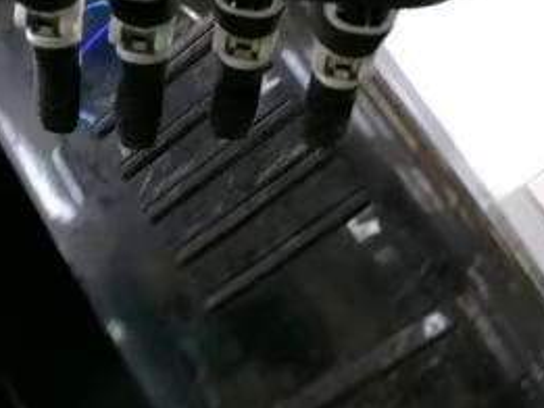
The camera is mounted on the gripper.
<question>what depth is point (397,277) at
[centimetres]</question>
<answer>21.9 centimetres or so.</answer>
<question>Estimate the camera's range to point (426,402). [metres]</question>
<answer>I'd estimate 0.215 metres.</answer>
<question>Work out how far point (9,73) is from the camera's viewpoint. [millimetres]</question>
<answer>The camera is 285 millimetres from point (9,73).</answer>
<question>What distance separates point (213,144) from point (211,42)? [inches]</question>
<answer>It comes to 1.3 inches.</answer>
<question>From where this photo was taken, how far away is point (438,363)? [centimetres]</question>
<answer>Around 21.5 centimetres.</answer>
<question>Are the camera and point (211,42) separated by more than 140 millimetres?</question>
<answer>Yes</answer>
